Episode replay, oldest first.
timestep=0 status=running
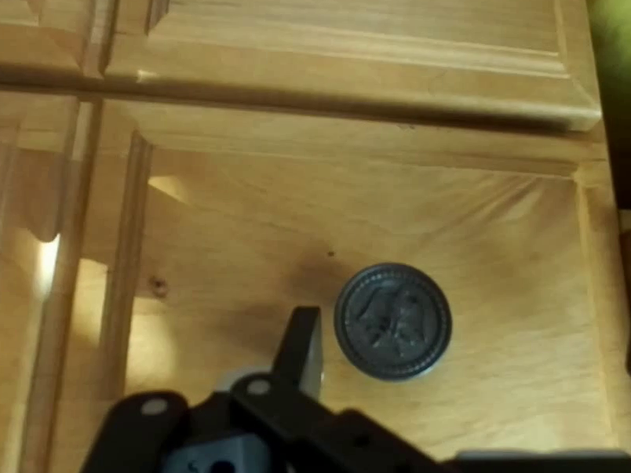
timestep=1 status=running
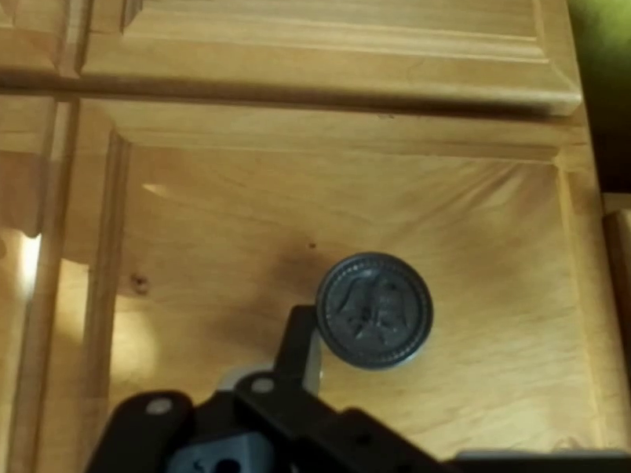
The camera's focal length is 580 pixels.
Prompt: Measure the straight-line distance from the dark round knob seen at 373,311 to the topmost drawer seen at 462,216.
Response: Straight line: 51 mm.

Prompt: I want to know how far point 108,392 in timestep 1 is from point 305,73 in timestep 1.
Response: About 117 mm, straight-line.

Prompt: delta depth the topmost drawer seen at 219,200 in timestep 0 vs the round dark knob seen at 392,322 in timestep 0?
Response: It's 28 mm farther away.

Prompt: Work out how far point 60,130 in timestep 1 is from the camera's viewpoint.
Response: Looks like 188 mm.

